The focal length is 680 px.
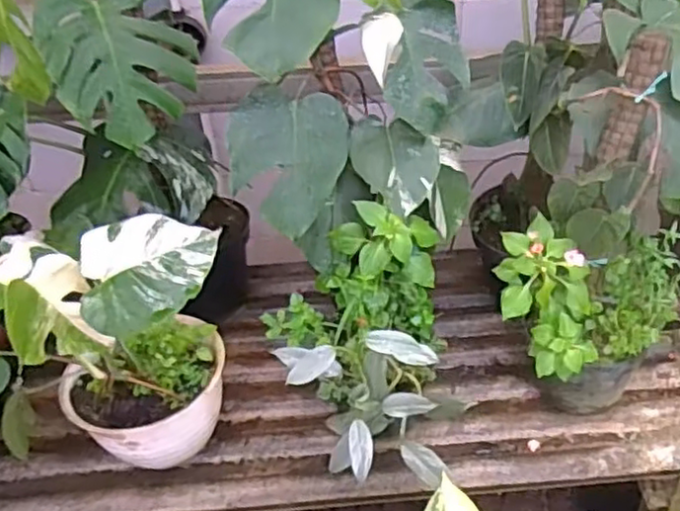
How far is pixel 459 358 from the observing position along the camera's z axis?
1116mm

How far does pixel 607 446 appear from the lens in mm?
938

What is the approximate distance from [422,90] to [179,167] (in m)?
0.389

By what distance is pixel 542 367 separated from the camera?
0.843m

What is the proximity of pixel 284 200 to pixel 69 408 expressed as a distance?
0.392m

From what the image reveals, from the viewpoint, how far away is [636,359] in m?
0.889

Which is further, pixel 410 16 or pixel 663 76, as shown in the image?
pixel 410 16

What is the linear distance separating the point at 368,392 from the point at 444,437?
0.768 feet

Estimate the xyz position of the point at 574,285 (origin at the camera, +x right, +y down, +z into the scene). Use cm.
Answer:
(30.4, 3.8, 85.0)

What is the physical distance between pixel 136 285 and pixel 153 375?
0.724 ft

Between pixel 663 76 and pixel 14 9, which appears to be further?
pixel 14 9

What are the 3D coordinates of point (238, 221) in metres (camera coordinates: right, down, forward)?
(-0.179, -0.060, 1.256)

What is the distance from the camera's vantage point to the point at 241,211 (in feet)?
4.129

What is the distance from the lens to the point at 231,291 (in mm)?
1250

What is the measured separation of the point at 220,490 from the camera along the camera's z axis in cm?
98.1

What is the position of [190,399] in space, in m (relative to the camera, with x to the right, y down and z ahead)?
(-0.201, 0.198, 0.960)

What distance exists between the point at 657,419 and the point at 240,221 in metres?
0.776

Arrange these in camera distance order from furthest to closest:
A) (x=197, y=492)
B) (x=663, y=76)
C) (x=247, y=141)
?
1. (x=197, y=492)
2. (x=247, y=141)
3. (x=663, y=76)

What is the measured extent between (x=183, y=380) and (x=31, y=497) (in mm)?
274

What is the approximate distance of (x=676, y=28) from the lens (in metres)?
0.839

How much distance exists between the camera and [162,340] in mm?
998

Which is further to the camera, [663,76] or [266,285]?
[266,285]

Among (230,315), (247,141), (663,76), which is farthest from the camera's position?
(230,315)
